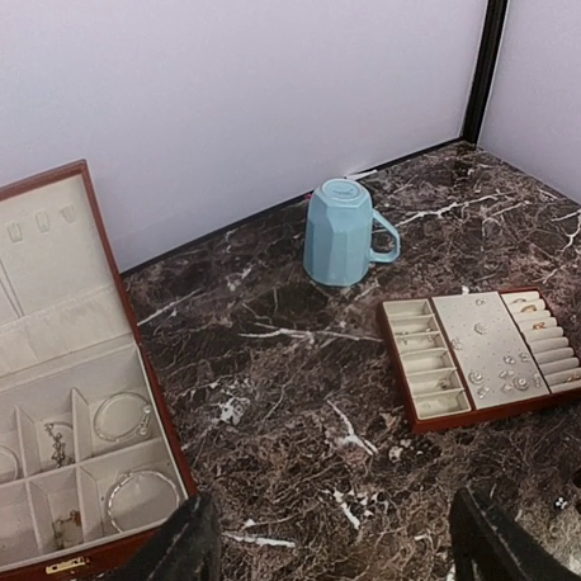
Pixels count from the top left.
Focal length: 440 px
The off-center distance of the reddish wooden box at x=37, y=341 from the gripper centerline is twenty-seven centimetres left.
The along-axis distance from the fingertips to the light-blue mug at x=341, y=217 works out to thirty-nine centimetres.
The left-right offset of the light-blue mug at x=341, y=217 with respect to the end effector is one centimetre right.
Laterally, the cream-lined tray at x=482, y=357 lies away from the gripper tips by sixteen centimetres right.
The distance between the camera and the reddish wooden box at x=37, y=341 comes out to thirty-four centimetres.
